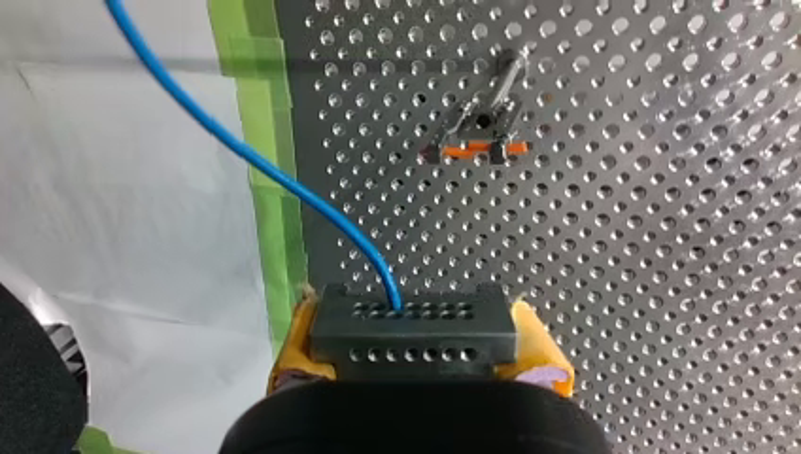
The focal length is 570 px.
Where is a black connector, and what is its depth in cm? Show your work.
Pixel: (416, 341)
Opposite edges: (310, 331), (514, 331)
Size in the image = 514 - 310 = 204 px
True size: about 4.0 cm
Distance = focal length * true size / size in the image = 570 * 4.0 / 204 = 11.2 cm
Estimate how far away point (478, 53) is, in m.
0.352
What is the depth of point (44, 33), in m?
0.434
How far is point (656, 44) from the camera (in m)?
0.324
